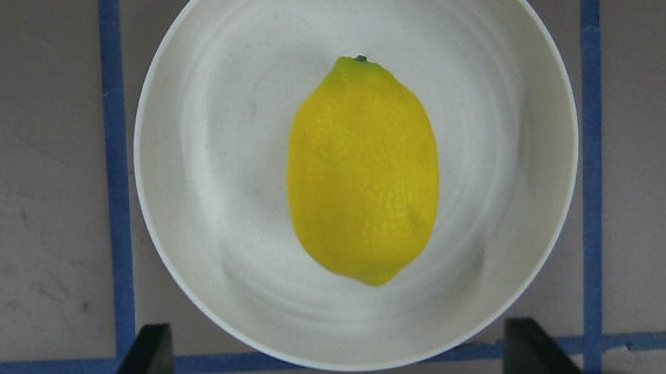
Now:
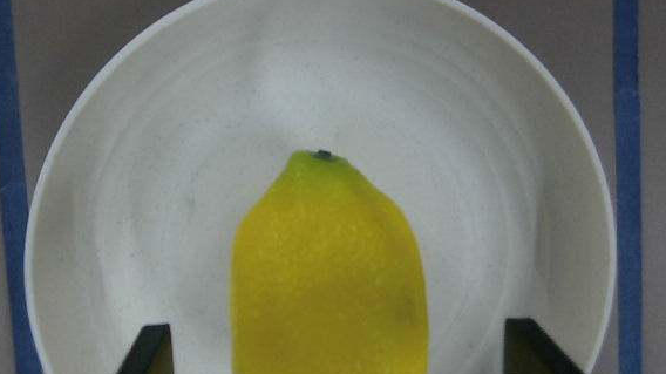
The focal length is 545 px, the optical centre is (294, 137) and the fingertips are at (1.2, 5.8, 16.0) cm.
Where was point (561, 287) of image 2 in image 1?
[537, 176]
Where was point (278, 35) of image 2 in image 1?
out of view
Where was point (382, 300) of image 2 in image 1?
[408, 150]
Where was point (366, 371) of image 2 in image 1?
[395, 199]
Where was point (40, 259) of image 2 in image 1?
[144, 138]
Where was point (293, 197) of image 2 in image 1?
[342, 83]
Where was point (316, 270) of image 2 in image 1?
[360, 129]
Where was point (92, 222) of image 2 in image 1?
[178, 117]
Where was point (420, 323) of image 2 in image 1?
[433, 171]
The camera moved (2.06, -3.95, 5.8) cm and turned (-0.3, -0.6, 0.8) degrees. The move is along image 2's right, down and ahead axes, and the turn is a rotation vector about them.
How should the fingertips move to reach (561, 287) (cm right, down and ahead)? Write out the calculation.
Match in image 1: (537, 176)
Lens distortion: small
Without the rotation = (537, 176) rotated by (0.3, 0.6, -0.8) degrees = (544, 170)
Disparity in y = 170 - 287 = -117 px
Pixels from centre = 170 - 137 = 33 px
Depth = (focal length * move down - pixels from centre * move ahead) / disparity = (545 * (-3.95) - 33 * 5.8) / (-117) = (-2152.75 - 191.4) / (-117) = -2344.15 / (-117) = 20.0 cm
Right of the camera = (x - centre x) * depth / focal length = (561 - 294) * 20.0 / 545 = 9.8 cm
Down from the camera = (y - centre y) * depth / focal length = (287 - 137) * 20.0 / 545 = 5.5 cm
Offset = (right, down, depth) - fingertips = (9.8, 5.5, 20.0) - (1.2, 5.8, 16.0) = (8.6, -0.3, 4.0) cm
Between the fingers? no
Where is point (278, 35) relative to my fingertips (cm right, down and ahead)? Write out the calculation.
Match in image 1: out of view, so can't triangulate
Depth by eye ~ 19.1 cm
Right of the camera = (x - centre x) * depth / focal length = (278 - 294) * 19.1 / 545 = -0.6 cm
Down from the camera = (y - centre y) * depth / focal length = (35 - 137) * 19.1 / 545 = -3.6 cm
Offset = (right, down, depth) - fingertips = (-0.6, -3.6, 19.1) - (1.2, 5.8, 16.0) = (-1.8, -9.4, 3.1) cm
Between the fingers? no
